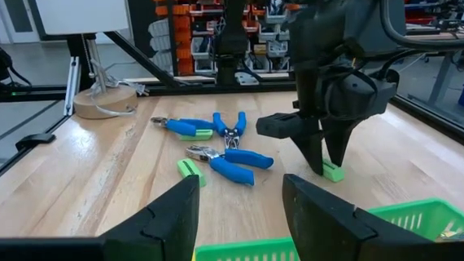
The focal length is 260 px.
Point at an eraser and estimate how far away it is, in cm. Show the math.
Position in the image: (332, 171)
Opposite edges: (323, 166), (343, 178)
Apparent span = sqrt((343 - 323)**2 + (178 - 166)**2) = 23 px
Physical span ~ 3.0 cm
Distance = focal length * physical span / apparent span = 260 * 3.0 / 23 = 33.9 cm
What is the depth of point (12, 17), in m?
4.533
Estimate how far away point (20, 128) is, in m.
2.604
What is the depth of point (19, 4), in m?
4.468
